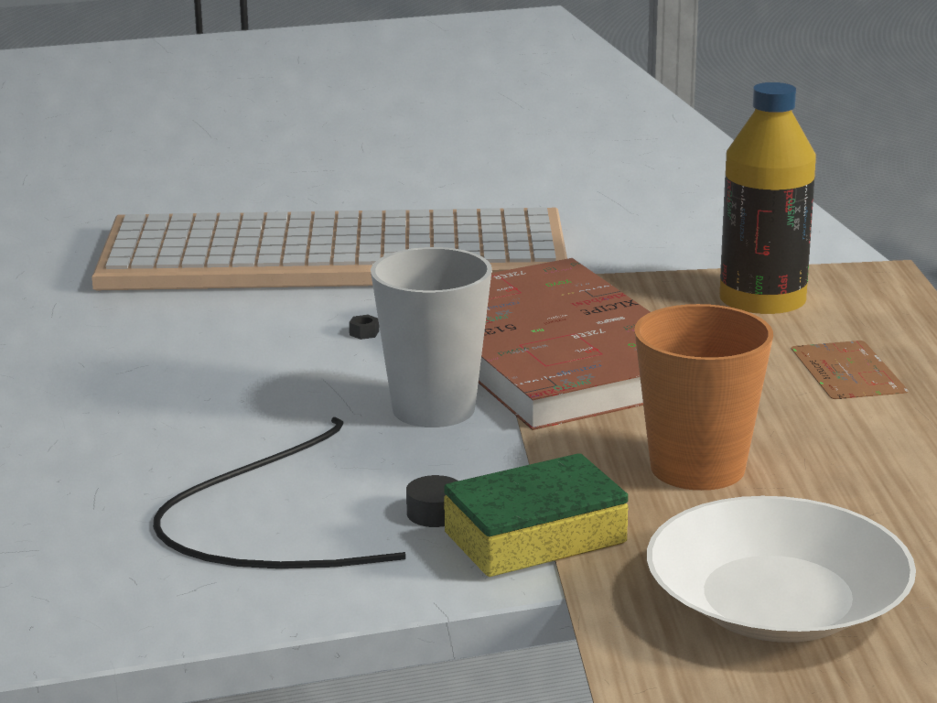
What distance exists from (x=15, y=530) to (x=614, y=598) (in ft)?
1.165

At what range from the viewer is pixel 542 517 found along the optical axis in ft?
3.599

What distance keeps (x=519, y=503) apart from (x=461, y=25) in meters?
1.163

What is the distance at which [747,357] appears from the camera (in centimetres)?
114.7

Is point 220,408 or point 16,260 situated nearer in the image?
point 220,408

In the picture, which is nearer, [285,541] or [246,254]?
[285,541]

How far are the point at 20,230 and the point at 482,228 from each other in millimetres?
381

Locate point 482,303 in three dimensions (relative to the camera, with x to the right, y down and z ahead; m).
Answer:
(0.009, -0.030, 1.250)

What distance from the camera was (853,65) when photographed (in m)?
4.881

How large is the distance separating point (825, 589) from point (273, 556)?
310mm

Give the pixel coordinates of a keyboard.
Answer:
(310, 245)

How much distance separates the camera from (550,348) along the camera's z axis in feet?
4.355

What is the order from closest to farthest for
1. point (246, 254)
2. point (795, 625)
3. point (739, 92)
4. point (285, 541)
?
point (795, 625)
point (285, 541)
point (246, 254)
point (739, 92)

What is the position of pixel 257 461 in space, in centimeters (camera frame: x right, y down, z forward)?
(-13.1, 6.8, 122.4)

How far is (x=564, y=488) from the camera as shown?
1.125 metres

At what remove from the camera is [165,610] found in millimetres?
1075

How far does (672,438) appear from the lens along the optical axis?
1.177m

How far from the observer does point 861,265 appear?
151.7 centimetres

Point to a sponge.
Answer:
(535, 513)
